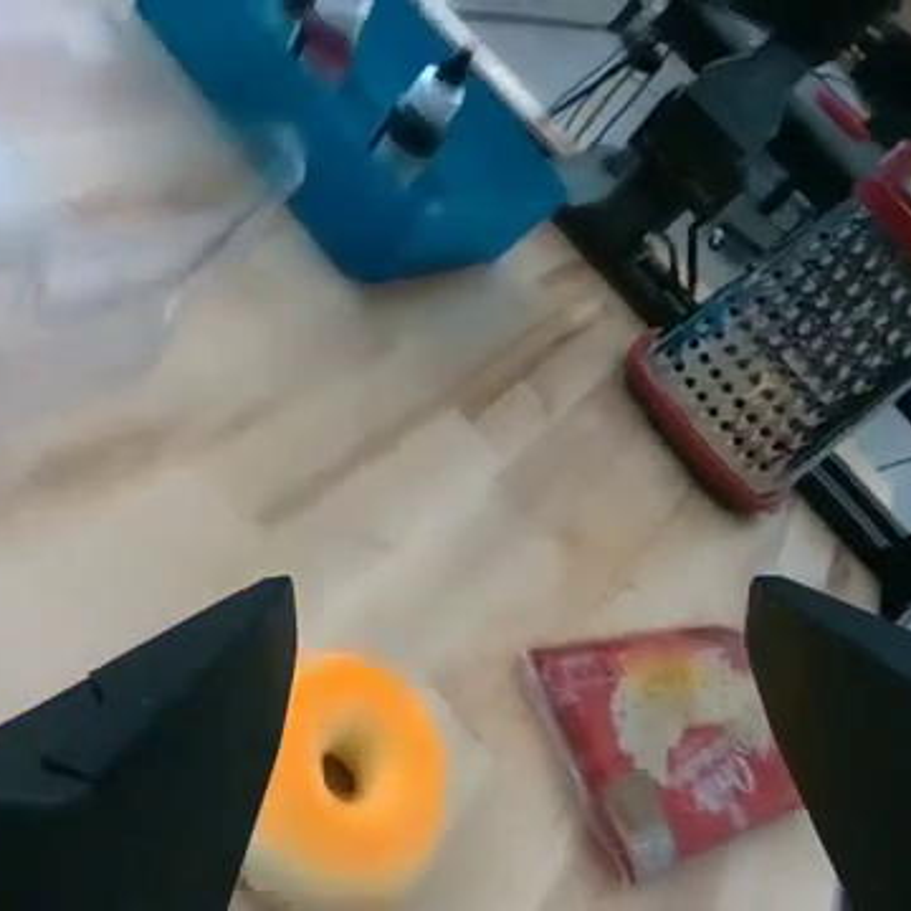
Does the extended centerline of the gripper come within 20 millimetres of the blue bin at column 398, row 229? Answer yes or no.
no

Going 700 millimetres along the direction the fingers point: short of the blue bin at column 398, row 229 still? Answer yes or no.
no

